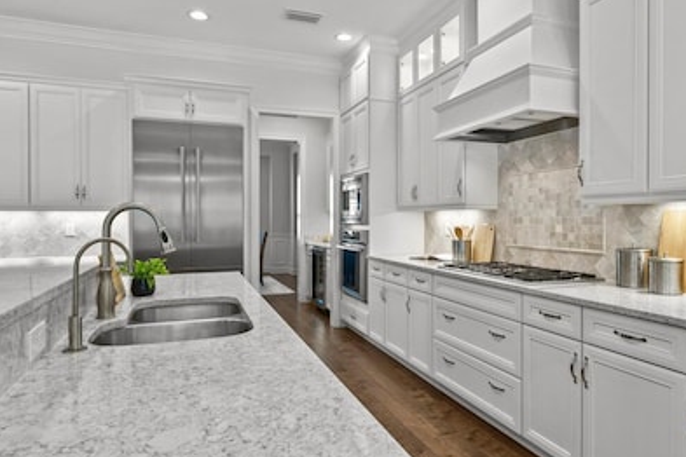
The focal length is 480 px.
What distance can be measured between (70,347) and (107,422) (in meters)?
0.52

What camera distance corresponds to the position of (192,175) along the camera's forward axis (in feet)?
14.7

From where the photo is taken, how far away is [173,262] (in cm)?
446

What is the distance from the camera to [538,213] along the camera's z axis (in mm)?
3176

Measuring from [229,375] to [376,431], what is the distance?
0.41 meters

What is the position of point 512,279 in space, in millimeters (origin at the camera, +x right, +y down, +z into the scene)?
(939, 284, 2588)

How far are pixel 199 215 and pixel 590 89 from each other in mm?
3421

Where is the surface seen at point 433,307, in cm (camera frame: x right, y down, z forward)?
(65, 56, 336)

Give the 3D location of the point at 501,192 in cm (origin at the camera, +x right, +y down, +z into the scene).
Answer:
(121, -27, 354)

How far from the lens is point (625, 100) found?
7.01ft

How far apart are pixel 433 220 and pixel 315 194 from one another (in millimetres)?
3505

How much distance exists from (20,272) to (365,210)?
3215 mm

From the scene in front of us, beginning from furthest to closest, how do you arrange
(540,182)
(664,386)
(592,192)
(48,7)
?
(48,7) > (540,182) > (592,192) > (664,386)

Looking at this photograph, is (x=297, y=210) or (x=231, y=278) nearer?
(x=231, y=278)

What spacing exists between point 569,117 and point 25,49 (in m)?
4.50

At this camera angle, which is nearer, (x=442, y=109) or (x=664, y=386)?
(x=664, y=386)

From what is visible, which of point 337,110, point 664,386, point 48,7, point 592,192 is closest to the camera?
point 664,386

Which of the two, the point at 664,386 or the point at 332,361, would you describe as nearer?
the point at 664,386

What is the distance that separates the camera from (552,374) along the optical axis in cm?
223

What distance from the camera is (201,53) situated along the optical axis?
15.7 feet

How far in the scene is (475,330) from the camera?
9.34 feet

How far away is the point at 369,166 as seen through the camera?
181 inches

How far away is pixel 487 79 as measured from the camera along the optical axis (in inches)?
111
